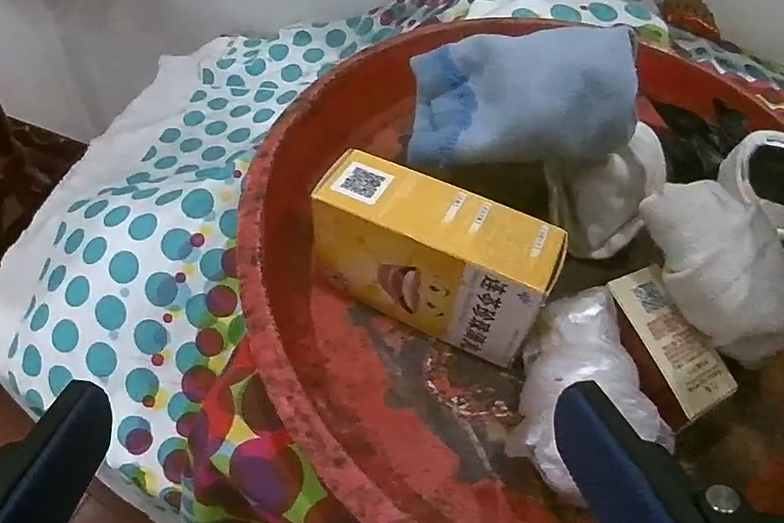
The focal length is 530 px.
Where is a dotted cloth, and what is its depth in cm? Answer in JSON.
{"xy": [112, 268], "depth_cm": 36.6}
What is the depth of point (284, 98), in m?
0.55
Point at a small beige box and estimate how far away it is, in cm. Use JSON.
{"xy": [675, 346], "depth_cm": 15.7}
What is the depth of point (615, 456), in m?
0.08
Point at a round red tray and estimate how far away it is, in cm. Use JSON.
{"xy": [266, 329], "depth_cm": 16.2}
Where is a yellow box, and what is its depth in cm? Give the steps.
Pixel: (438, 251)
Endpoints: (311, 202), (543, 304)
Span in the image = sqrt((543 - 311)^2 + (304 - 202)^2) = 253 px
Real span ≈ 8.5 cm
Distance from the camera = focal length * real span / span in the image = 530 * 8.5 / 253 = 17.8 cm
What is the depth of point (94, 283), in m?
0.36
